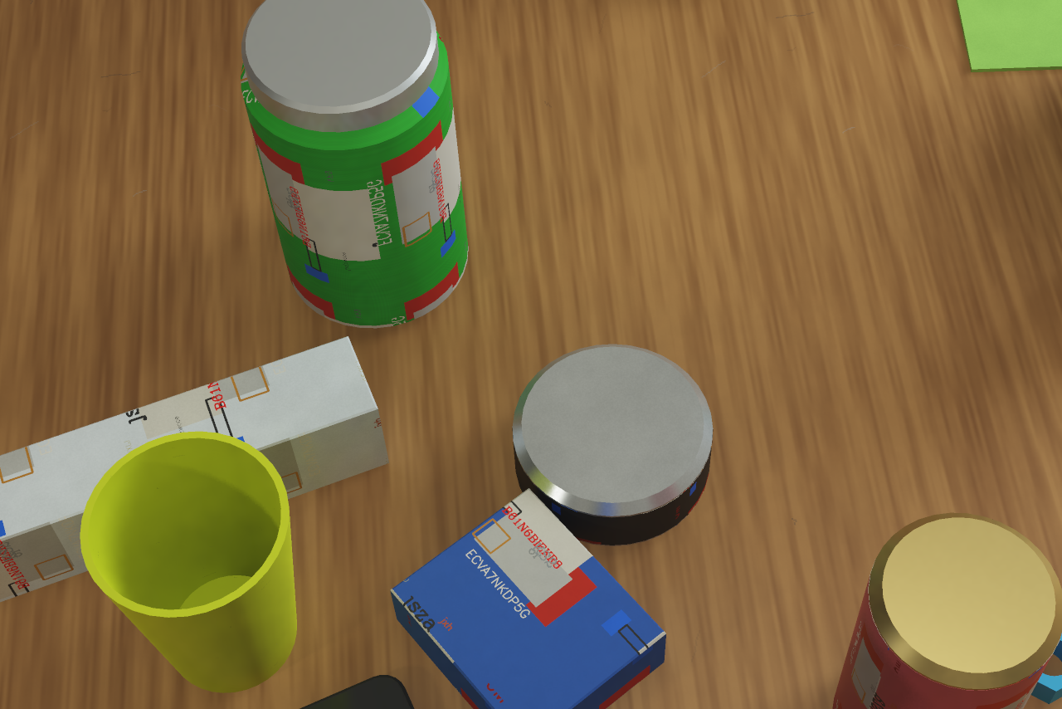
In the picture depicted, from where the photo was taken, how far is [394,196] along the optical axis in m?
0.72

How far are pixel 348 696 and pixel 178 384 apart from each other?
17.9 centimetres

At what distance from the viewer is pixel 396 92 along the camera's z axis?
0.68 metres

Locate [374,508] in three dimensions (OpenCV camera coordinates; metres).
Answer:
(-0.068, 0.067, 0.752)

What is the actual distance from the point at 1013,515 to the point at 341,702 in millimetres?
295

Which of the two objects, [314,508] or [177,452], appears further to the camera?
[314,508]

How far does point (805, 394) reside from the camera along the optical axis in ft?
2.54

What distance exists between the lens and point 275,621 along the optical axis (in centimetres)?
67.0

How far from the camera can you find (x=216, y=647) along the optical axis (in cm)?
65.5

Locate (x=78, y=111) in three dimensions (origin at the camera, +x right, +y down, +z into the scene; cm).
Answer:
(-23.1, -12.4, 88.4)

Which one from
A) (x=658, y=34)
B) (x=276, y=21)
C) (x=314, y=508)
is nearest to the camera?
(x=276, y=21)

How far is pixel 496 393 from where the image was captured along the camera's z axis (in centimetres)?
78.2

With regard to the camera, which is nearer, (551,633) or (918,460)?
(551,633)

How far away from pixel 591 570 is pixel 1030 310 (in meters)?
0.25

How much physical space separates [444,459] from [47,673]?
7.45 inches

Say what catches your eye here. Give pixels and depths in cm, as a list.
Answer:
- box [528, 617]: 68.8 cm
- can [613, 442]: 72.5 cm

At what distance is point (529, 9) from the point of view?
35.92 inches

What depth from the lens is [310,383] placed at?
73.2 centimetres
